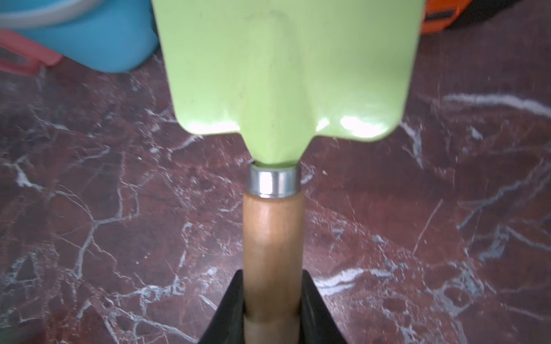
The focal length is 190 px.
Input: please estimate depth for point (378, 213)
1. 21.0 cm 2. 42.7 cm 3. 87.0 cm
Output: 1.
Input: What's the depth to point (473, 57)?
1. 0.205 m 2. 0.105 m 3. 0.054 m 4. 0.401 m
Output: 1.
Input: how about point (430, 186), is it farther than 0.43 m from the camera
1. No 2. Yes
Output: 1.
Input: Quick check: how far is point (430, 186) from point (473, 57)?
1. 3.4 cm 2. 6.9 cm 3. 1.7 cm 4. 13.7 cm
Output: 4.
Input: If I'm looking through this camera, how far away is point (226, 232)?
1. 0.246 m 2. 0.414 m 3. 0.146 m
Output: 1.
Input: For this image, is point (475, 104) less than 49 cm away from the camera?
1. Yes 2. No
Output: 1.
